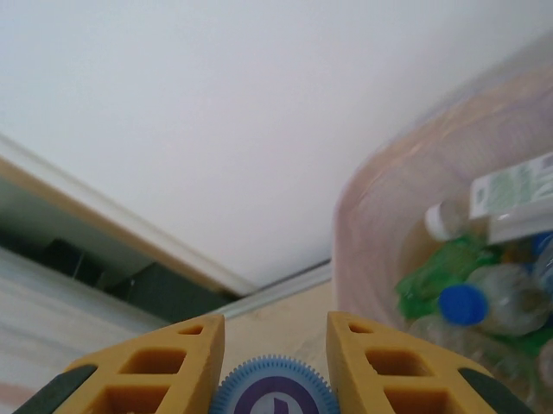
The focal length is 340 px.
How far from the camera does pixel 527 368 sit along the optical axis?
25.8 centimetres

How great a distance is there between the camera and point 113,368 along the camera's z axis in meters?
0.06

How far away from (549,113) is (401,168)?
0.408 feet

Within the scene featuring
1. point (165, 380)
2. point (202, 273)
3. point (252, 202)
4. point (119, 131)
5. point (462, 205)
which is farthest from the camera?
point (202, 273)

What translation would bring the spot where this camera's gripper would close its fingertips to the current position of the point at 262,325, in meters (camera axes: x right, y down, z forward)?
(-0.029, 0.244, 0.689)

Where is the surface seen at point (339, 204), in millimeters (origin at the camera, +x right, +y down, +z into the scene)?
(65, 0, 341)

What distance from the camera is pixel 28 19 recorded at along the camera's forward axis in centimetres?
47.8

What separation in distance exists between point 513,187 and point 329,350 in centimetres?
31.3

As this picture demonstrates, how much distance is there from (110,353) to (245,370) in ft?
0.09

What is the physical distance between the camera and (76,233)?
3.37 metres

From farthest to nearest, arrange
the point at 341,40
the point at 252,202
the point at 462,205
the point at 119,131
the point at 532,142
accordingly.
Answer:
the point at 252,202 > the point at 119,131 > the point at 341,40 > the point at 462,205 > the point at 532,142

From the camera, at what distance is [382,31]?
0.45m

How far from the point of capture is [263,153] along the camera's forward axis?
61.7 cm

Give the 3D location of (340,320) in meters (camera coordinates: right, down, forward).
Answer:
(0.016, 0.028, 0.083)

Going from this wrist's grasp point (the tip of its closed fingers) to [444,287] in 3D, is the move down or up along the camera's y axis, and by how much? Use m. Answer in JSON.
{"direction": "down", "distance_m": 0.039}

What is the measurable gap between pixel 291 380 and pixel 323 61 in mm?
483

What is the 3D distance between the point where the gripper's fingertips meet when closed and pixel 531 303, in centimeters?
27.0

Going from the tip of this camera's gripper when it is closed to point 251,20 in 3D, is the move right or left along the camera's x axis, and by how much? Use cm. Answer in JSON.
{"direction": "left", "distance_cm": 3.1}

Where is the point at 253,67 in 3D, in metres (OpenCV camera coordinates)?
(-0.031, -0.202, 0.500)

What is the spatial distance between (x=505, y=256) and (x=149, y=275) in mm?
3702

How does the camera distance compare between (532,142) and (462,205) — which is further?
(462,205)

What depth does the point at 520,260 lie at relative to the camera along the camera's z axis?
1.053 ft

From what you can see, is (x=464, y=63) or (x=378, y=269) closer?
(x=378, y=269)

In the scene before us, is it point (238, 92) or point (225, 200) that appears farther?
point (225, 200)

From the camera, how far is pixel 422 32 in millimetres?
444

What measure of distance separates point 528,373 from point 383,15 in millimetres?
414

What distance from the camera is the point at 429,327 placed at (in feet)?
0.91
